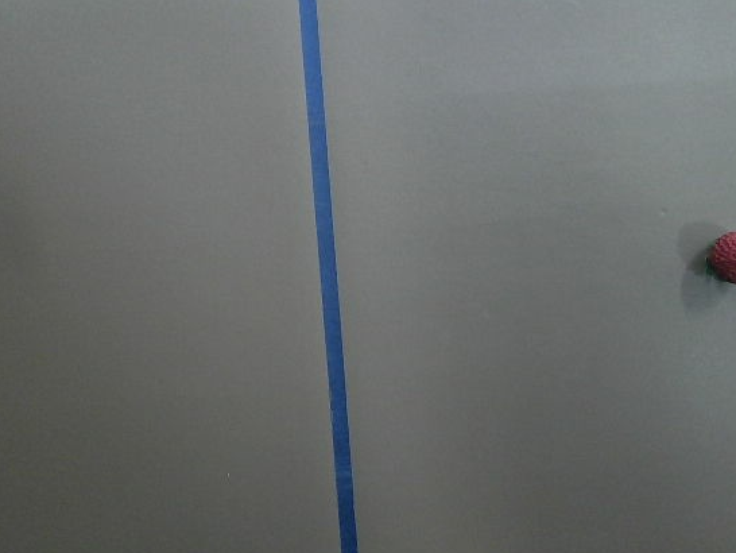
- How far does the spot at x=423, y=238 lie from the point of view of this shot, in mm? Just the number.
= 364
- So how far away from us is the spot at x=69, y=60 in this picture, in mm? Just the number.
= 336
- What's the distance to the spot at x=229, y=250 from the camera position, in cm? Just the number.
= 35.3
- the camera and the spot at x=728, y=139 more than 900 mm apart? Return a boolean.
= False
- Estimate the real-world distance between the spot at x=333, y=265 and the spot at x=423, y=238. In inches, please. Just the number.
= 2.2
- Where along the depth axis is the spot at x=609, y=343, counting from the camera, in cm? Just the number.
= 38.1
